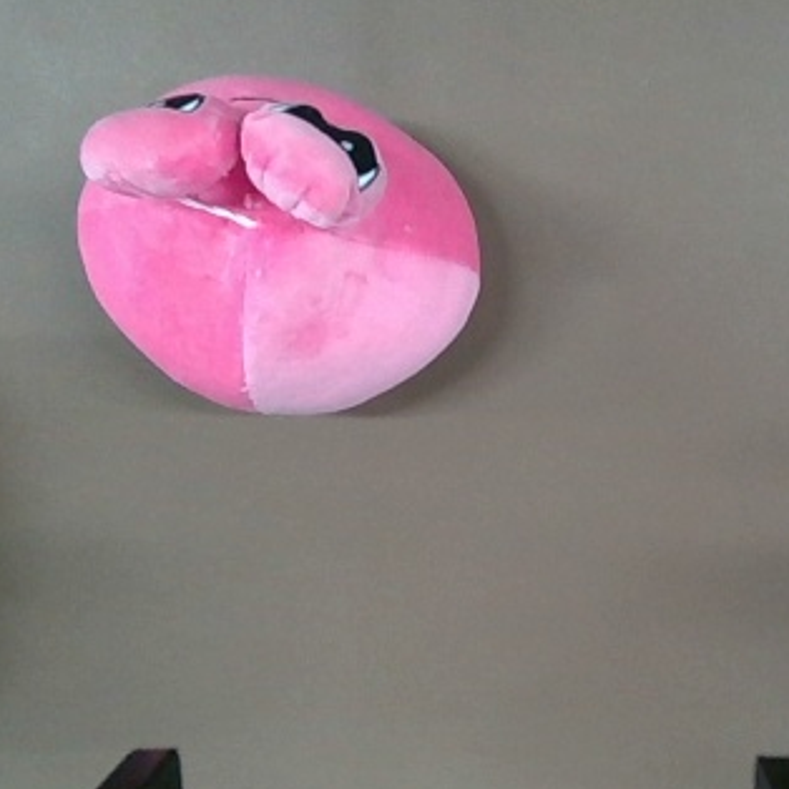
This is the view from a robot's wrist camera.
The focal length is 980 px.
**What's the depth to the toy @ x=277, y=244? (Unit: cm)**
Approx. 40.2 cm.

**Measure the width of the toy @ x=277, y=244 from the image. (Unit: cm)**
Approx. 18.0 cm.

